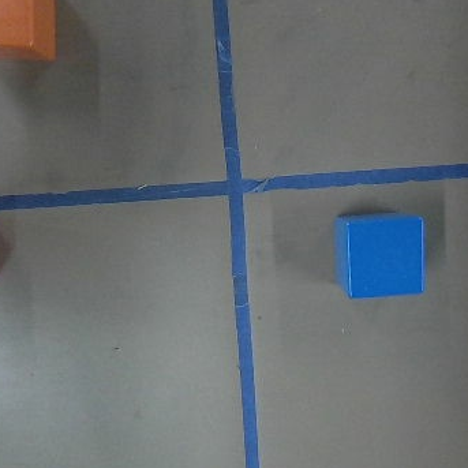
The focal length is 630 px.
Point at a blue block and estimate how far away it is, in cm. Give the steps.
Location: (381, 246)
Edge pixels: (379, 214), (379, 296)
Apparent size = 296 - 214 = 82 px
Real size: about 5.1 cm
Distance from the camera = focal length * real size / apparent size = 630 * 5.1 / 82 = 39.2 cm
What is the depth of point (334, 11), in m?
0.42
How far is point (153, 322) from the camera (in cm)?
45.5
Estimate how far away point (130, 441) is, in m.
0.47
